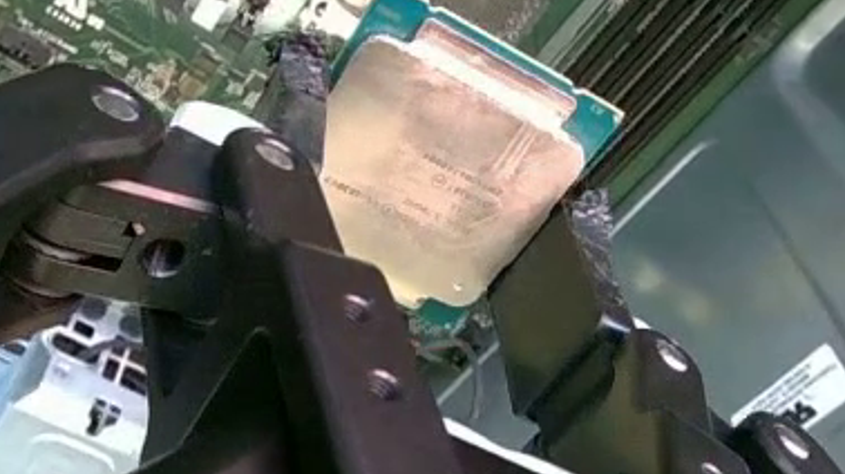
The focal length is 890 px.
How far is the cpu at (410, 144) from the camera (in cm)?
14.9
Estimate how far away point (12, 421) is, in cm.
25.2
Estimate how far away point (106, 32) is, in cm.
27.0
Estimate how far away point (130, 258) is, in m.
0.10
